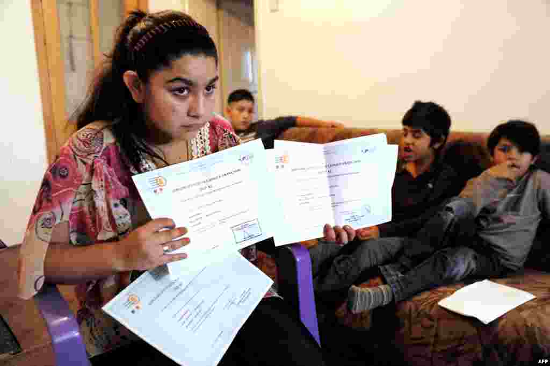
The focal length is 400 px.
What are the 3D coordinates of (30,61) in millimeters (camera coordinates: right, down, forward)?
(-1807, -896, 2971)

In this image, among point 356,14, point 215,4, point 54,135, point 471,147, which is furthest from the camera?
point 215,4

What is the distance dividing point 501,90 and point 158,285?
6.20ft

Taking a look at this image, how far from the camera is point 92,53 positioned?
135 inches

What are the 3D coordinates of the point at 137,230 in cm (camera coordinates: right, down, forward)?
(-25, 9, 72)

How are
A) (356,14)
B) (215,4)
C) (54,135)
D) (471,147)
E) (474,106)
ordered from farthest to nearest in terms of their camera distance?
(215,4) → (54,135) → (356,14) → (474,106) → (471,147)

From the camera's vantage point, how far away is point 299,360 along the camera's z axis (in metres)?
0.79

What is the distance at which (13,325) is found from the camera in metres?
1.94

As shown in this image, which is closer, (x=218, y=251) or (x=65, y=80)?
(x=218, y=251)

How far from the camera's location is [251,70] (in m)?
4.56

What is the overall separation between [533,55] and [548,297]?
45.9 inches

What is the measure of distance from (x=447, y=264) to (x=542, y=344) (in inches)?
15.4

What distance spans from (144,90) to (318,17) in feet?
7.38

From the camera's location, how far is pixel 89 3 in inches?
132

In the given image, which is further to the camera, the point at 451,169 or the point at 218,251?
the point at 451,169

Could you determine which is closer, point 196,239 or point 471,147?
point 196,239

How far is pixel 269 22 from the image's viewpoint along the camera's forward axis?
3.17m

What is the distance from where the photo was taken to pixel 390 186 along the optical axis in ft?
3.28

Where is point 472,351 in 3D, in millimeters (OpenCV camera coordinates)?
(579, 493, 1177)

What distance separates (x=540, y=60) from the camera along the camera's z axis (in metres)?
1.82

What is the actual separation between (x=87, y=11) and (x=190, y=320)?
342 centimetres

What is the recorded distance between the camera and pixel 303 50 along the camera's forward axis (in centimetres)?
294

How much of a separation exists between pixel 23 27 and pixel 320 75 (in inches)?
85.7
